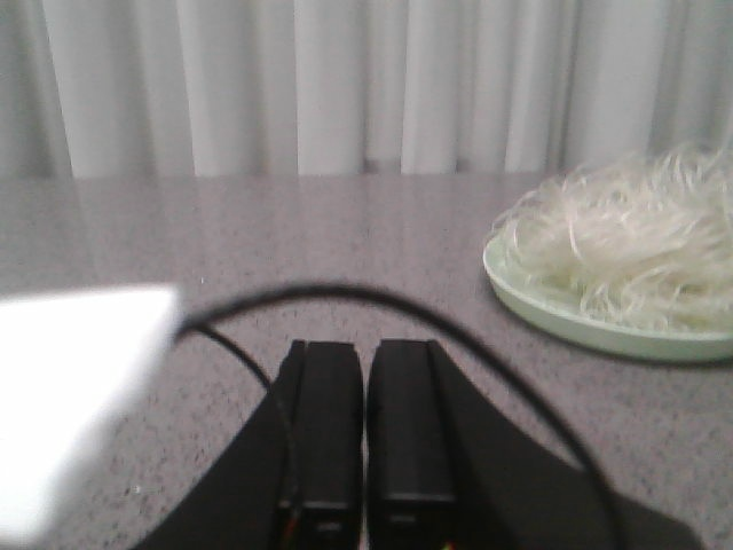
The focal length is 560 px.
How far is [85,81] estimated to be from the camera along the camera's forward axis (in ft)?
2.295

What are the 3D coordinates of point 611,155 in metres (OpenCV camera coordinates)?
(0.304, -0.118, 0.707)

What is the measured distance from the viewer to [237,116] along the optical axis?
2.375 feet

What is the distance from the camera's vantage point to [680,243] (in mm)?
297

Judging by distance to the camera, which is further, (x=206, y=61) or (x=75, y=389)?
(x=206, y=61)

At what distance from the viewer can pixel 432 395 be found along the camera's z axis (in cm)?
9.8

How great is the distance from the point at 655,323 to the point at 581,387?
5.6 cm

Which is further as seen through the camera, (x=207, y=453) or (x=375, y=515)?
(x=207, y=453)

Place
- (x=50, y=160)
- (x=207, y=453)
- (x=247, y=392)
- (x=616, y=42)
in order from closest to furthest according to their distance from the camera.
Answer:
(x=207, y=453) → (x=247, y=392) → (x=616, y=42) → (x=50, y=160)

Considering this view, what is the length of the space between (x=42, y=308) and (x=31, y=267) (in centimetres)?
9.3

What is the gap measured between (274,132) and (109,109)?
0.209 meters

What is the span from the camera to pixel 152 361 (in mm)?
312

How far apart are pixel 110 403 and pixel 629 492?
0.235 m

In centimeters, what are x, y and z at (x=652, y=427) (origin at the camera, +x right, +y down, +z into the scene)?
(12.6, 7.9, 25.1)

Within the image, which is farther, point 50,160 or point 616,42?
point 50,160

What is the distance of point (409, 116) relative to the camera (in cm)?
68.5

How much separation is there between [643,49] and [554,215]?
43.0cm

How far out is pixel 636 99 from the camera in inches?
26.65

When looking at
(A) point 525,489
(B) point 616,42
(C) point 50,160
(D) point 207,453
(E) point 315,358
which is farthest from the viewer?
(C) point 50,160

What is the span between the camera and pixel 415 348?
115 millimetres

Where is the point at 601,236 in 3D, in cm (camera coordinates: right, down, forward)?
(13.2, -0.7, 31.7)

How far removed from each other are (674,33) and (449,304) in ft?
1.729

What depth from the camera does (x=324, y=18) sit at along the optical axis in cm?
65.2
